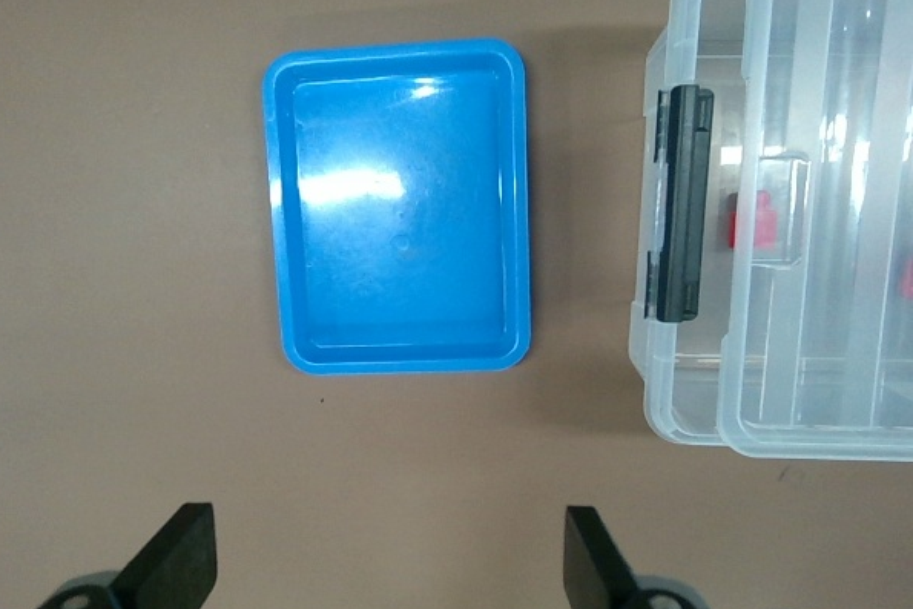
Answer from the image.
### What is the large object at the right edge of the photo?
A clear plastic container

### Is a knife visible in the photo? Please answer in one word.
No

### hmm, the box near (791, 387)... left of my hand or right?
To reach the box near (791, 387), the hand has to go right.

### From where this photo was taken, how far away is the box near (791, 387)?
From the viewpoint of this photo, the box near (791, 387) is 0.475 m away.

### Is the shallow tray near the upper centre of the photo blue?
Yes, the shallow tray is blue.

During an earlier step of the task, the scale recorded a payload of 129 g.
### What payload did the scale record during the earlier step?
The scale recorded a payload of 129 g.

